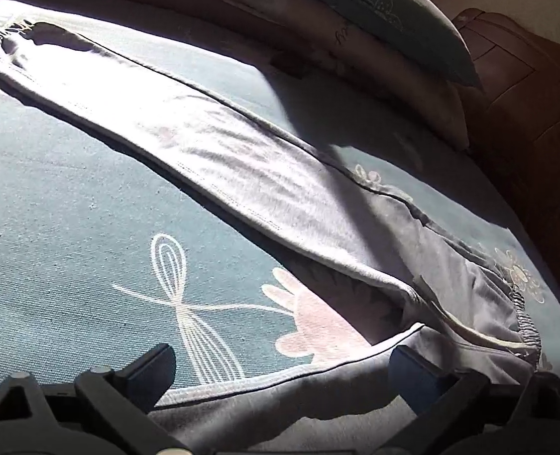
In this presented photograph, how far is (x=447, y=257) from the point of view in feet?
1.571

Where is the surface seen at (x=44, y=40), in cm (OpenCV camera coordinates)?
(-31.5, -26.2, 37.9)

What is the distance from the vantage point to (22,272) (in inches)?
7.42

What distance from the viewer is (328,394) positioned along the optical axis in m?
0.232

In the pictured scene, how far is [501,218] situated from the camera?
85.2 centimetres

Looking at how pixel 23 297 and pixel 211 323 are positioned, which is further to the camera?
pixel 211 323

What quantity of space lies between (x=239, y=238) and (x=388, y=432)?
0.197 meters

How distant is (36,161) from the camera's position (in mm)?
251

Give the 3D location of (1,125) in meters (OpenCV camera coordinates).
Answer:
(-0.248, -0.098, 0.254)

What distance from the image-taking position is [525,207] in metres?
0.958

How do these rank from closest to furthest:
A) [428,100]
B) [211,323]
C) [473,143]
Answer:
1. [211,323]
2. [428,100]
3. [473,143]

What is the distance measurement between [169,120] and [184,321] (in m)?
0.240

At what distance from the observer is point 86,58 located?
1.291ft

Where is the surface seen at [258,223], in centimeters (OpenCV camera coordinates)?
(-1.9, -0.3, 32.5)

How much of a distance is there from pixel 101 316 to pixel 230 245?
0.126 meters

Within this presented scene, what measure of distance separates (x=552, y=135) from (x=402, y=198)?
0.866 metres

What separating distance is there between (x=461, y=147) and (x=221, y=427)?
1.148m

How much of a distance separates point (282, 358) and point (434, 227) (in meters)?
0.371

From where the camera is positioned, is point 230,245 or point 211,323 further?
point 230,245

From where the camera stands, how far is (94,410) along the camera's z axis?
0.071 m

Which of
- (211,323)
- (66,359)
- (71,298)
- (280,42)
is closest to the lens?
(66,359)

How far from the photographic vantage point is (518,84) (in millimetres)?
1096
